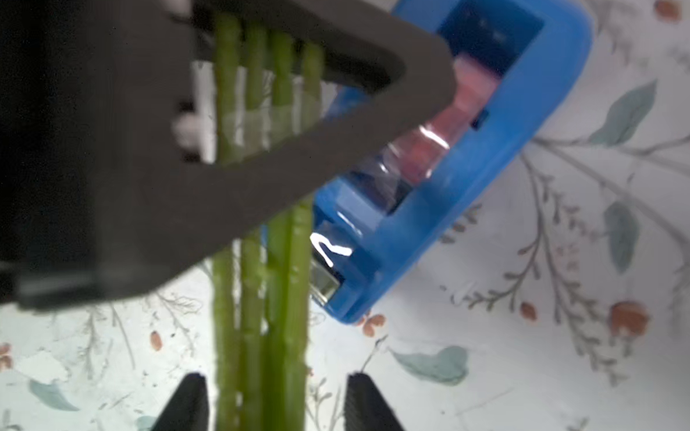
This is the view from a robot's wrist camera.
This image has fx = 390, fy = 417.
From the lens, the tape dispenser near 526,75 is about 115 mm away.
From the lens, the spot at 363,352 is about 166 mm away.
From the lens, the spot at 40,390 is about 179 mm away.
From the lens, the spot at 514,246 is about 162 mm away.
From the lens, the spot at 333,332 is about 167 mm away.
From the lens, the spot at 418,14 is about 118 mm away.
